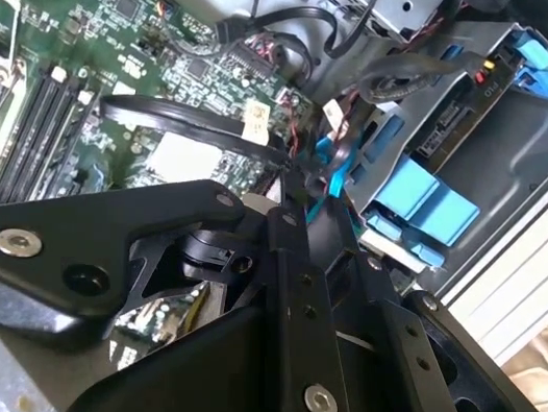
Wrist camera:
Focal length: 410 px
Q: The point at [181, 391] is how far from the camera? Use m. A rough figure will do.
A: Depth: 0.06 m.
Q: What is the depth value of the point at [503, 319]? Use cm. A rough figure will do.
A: 45 cm from the camera.
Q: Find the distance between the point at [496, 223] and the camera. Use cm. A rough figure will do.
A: Maybe 22 cm.
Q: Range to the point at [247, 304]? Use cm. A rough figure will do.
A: Maybe 10 cm.
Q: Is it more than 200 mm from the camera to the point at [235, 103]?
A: Yes
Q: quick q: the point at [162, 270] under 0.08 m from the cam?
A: No
